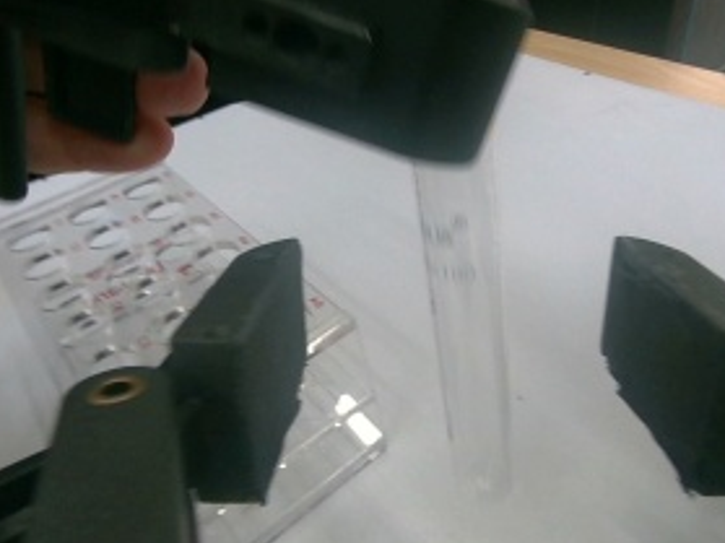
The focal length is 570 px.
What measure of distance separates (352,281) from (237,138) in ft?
0.656

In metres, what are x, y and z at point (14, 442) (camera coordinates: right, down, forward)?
(-0.146, 0.073, 0.250)

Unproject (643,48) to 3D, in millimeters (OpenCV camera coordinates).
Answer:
(698, -557, 1354)

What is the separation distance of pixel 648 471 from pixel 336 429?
118mm

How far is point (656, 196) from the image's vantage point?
1.017 ft

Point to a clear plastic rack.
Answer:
(126,274)

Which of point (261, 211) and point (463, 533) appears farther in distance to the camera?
point (261, 211)

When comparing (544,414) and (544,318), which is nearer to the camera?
(544,414)

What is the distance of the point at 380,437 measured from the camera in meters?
0.220

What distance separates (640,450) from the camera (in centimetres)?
19.8

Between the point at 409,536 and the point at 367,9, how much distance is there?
17.2 cm

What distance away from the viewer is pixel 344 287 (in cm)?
29.4

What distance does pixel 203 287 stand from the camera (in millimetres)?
199

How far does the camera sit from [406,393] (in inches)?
9.28

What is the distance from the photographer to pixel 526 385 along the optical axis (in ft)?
0.749

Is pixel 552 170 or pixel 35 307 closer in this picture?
pixel 35 307

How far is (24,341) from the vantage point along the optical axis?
0.299 metres

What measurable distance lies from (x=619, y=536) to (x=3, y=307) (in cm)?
32.1
